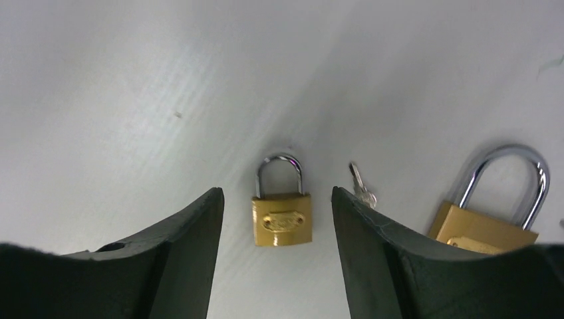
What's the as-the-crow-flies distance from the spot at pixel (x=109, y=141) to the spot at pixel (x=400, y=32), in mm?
Roughly 185 mm

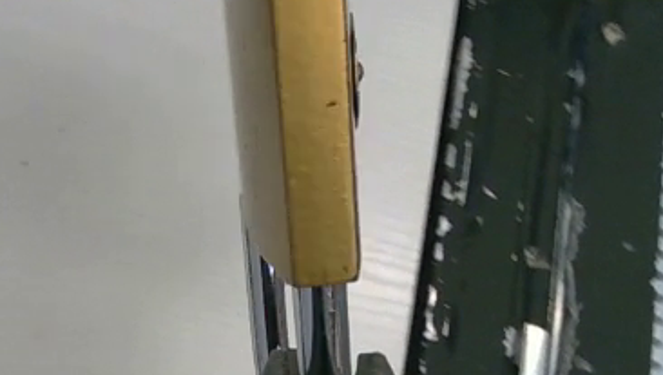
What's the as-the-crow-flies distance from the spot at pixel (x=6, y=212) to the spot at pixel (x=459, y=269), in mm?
Roughly 193 mm

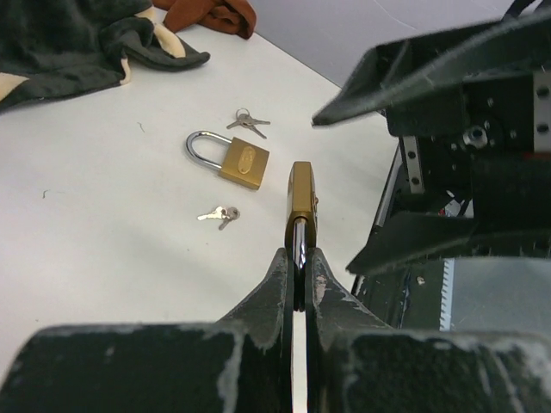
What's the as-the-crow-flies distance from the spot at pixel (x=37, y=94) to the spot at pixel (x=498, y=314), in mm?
Roughly 610 mm

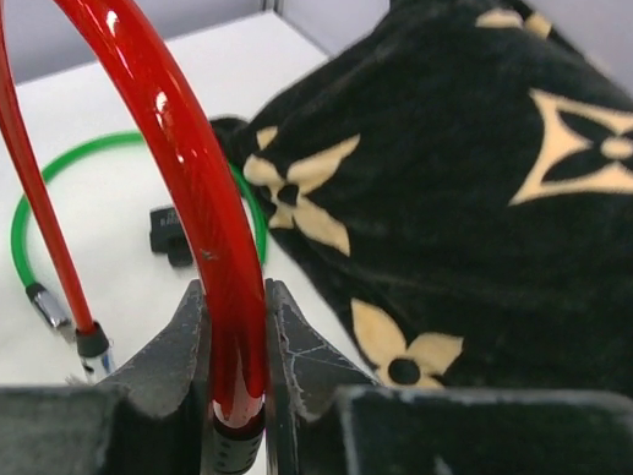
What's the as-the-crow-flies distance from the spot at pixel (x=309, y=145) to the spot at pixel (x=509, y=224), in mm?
Roughly 189 mm

